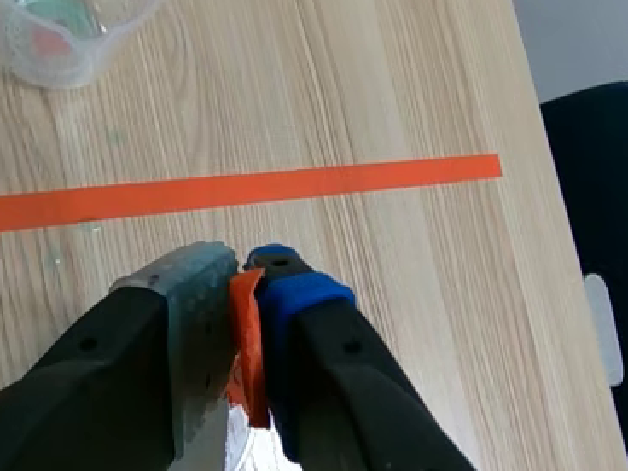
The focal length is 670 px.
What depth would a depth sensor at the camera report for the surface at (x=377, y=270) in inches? 18.7 inches
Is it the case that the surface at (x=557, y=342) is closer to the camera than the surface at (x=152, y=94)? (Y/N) N
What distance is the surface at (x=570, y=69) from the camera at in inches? 46.5 inches
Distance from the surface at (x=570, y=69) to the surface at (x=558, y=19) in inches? 4.2 inches
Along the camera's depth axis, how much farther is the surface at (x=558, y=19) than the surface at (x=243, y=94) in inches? 26.0 inches
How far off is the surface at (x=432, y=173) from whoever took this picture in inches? 20.3 inches
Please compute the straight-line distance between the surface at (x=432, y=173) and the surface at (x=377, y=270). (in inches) 3.7 inches
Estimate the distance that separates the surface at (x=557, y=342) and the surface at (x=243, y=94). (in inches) 12.6 inches
